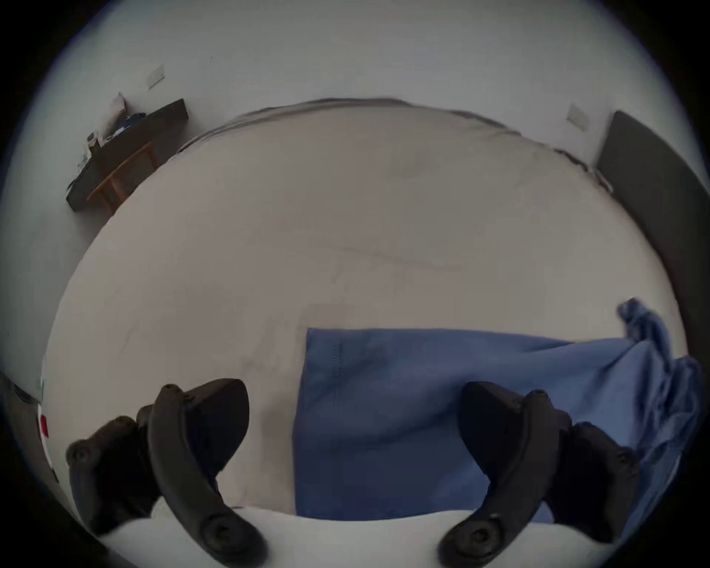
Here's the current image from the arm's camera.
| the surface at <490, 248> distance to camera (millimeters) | 152 |
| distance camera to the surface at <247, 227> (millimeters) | 175 |
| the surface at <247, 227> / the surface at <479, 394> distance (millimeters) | 211 |
